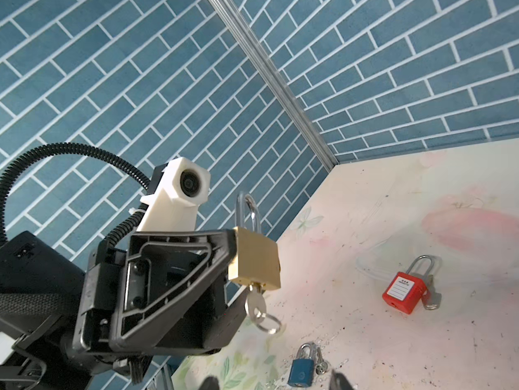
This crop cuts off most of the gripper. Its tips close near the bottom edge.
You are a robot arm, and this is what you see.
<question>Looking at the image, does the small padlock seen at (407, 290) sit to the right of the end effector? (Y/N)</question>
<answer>Y.</answer>
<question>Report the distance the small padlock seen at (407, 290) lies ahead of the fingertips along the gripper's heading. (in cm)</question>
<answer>24.2 centimeters.</answer>
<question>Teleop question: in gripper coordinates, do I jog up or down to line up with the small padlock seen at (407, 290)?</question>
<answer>Down.</answer>
